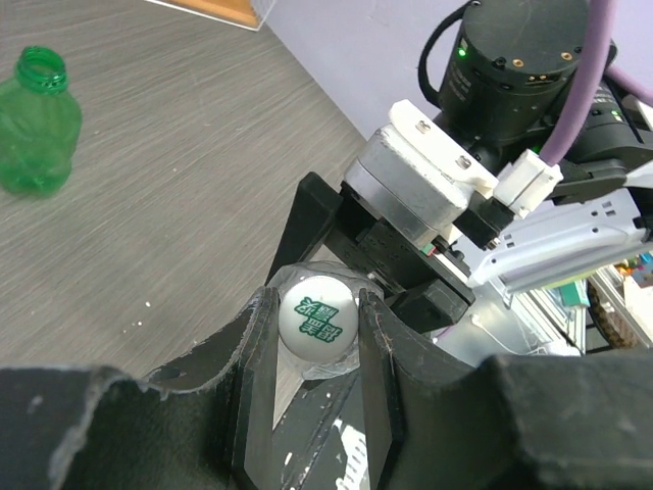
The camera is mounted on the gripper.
Q1. Is the gripper going to be short of the green bottle near [39, 112] even after moving 10 centimetres in the direction it points?
A1. yes

Q2. By how much, and which way, is the green bottle near [39, 112] off to the side of the gripper? I need it in centimetres. Positive means right.
A2. -21.1

Q3. How far apart are the jaw tips and the small round white plastic cap near [318, 310]? I need it in centimetres.
A3. 2.1

